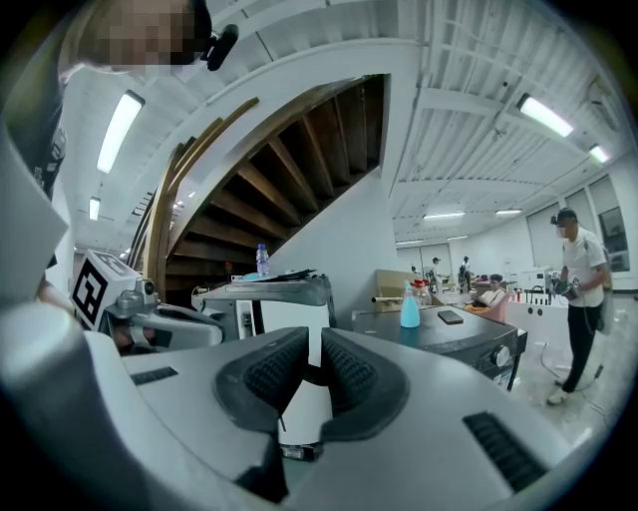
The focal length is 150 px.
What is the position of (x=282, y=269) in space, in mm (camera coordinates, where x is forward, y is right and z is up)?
(1956, -469, -223)

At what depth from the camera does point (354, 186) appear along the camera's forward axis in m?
1.917

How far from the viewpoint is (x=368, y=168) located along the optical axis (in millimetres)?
1813

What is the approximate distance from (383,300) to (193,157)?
183.1cm

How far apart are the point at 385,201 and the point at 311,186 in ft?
3.313

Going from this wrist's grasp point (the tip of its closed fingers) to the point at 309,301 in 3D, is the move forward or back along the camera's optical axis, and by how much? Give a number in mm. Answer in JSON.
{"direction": "forward", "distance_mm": 525}

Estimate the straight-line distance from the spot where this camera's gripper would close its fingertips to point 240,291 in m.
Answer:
0.624

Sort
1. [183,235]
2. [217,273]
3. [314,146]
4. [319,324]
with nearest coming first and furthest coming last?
1. [319,324]
2. [183,235]
3. [314,146]
4. [217,273]

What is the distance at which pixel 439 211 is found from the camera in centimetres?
322.0

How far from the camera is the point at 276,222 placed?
1764mm

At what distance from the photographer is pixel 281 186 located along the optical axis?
1327mm

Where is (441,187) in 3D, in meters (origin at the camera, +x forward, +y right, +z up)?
(2.177, 2.264, 1.214)

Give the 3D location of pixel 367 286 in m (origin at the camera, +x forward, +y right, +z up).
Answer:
(1.765, 0.605, -0.413)

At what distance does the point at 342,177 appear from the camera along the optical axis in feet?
5.636

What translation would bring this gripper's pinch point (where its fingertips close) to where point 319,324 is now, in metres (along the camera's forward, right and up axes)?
(0.525, 0.014, -0.266)

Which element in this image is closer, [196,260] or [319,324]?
[319,324]

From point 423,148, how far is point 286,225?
6.991 ft

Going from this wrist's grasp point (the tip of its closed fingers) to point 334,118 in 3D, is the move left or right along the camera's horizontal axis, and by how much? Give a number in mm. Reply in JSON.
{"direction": "right", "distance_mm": 134}

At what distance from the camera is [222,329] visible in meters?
0.156

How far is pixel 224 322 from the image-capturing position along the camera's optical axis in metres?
0.564

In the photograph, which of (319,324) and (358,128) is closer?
(319,324)

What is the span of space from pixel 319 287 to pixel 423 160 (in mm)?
2397

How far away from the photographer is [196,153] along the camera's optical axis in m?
0.841

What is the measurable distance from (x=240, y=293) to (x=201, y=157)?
1139 mm

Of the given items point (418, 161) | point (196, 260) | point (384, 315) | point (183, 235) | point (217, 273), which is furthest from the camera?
point (418, 161)

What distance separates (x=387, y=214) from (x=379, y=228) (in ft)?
0.767

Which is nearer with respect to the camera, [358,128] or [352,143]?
[358,128]
